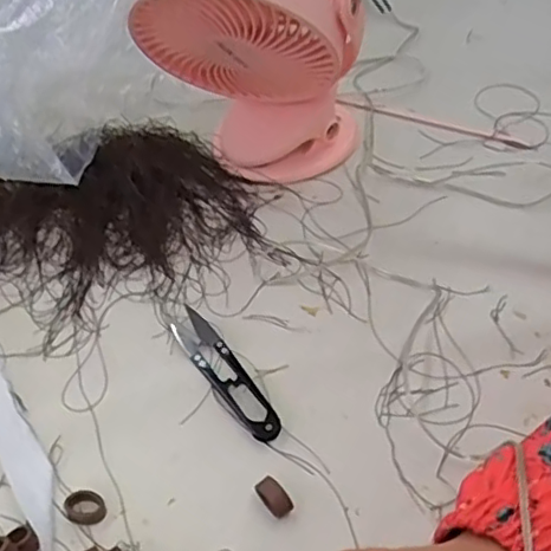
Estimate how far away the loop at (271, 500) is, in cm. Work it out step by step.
Edge pixels: (261, 479), (288, 515)
Real size ~ 2.3 cm
Size in pixels = sqrt((288 - 261)**2 + (515 - 479)**2) = 45 px
Focal length ~ 670 px
Depth = focal length * real size / size in pixels = 670 * 2.3 / 45 = 34.2 cm
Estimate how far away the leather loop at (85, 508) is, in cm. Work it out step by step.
Edge pixels: (63, 508), (106, 508)
Real size ~ 2.3 cm
Size in pixels = 106 - 63 = 43 px
Depth = focal length * real size / size in pixels = 670 * 2.3 / 43 = 35.8 cm
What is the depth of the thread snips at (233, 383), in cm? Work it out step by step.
Edge pixels: (174, 320), (270, 443)
Real size ~ 9.3 cm
Size in pixels = sqrt((270 - 174)**2 + (443 - 320)**2) = 156 px
Depth = focal length * real size / size in pixels = 670 * 9.3 / 156 = 39.9 cm
